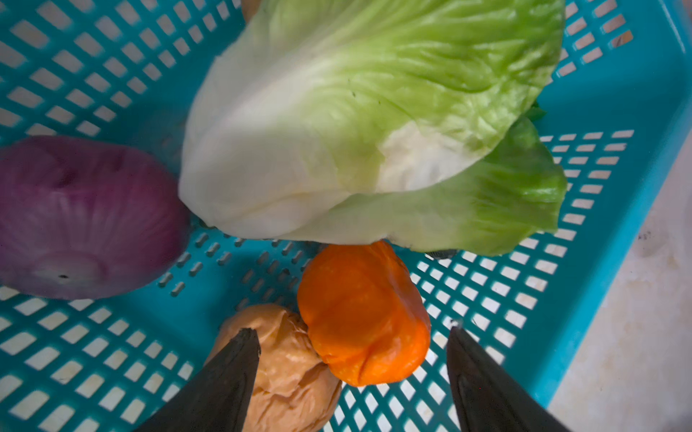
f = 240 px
distance camera the point at x=358, y=250
Report lengths in cm. A rough figure will do. Don't use digits.
thirteen centimetres

In this picture, how far from the camera is the point at x=486, y=214, in cm? A rough figure will do. Don't use digits.
eleven centimetres

The point at x=415, y=131 is how far from the camera, in cm? A rough figure will do. Don't use digits.
nine centimetres

How far does the camera sit from the point at x=620, y=215, in cm? A rough figure will do. Don't use digits.
thirteen centimetres

please estimate depth for the point at x=133, y=176
Report lengths in cm. A rough figure will do. Don't use digits.
eleven centimetres

So how far is the point at x=486, y=214 from the point at x=301, y=47, in cm? A rough figure will do. Don't use digits.
ten centimetres

Now find how far the point at x=133, y=176 is from the point at x=415, y=131. Report lengths in cm. A rough figure will do. Don't use digits.
twelve centimetres

So how far away from us is the point at x=301, y=47 in this picture, in cm? A rough figure will do. Don't use digits.
nine centimetres

